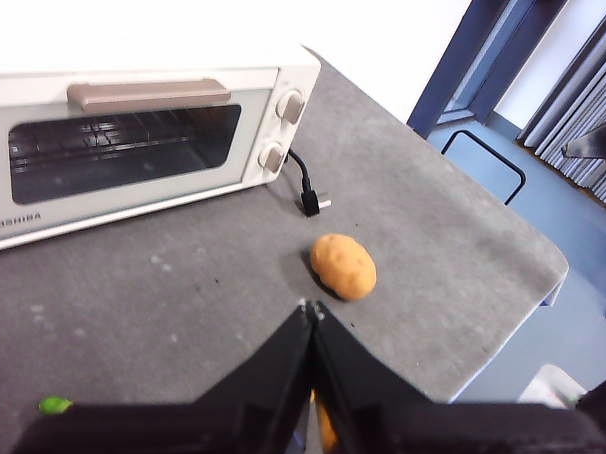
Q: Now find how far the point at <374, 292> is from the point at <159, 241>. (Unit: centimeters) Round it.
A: 27 cm
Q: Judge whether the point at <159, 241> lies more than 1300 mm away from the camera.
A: no
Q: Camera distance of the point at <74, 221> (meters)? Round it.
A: 0.46 m
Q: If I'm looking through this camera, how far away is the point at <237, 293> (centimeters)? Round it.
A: 51 cm
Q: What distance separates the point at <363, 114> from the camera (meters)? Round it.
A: 0.95 m
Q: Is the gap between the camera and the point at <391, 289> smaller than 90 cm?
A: yes
